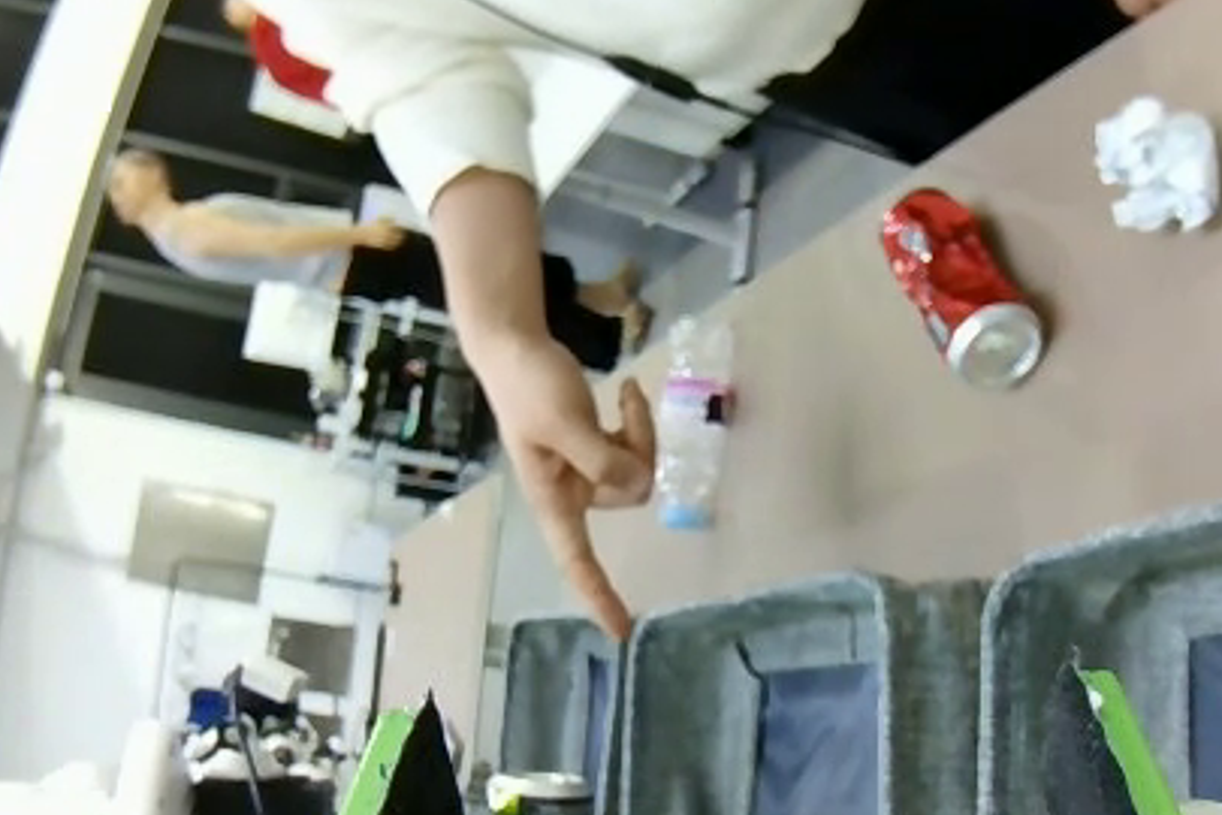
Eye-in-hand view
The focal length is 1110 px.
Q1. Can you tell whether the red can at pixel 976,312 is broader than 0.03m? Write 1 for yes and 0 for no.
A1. 1

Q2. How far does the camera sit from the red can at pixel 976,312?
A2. 53.4cm

